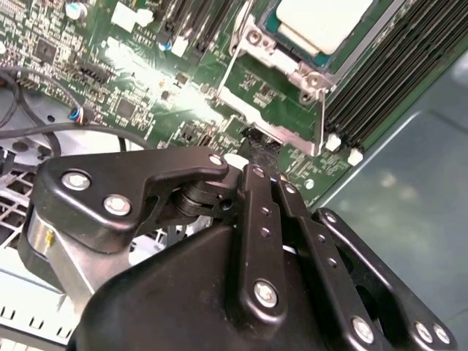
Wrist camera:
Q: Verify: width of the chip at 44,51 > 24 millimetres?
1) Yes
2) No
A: 2)
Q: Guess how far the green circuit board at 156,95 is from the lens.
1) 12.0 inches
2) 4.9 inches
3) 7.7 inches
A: 3)
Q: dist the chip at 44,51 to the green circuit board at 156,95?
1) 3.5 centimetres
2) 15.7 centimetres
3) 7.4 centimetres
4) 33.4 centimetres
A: 3)
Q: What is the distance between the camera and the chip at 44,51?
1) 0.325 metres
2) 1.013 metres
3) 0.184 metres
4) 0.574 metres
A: 3)
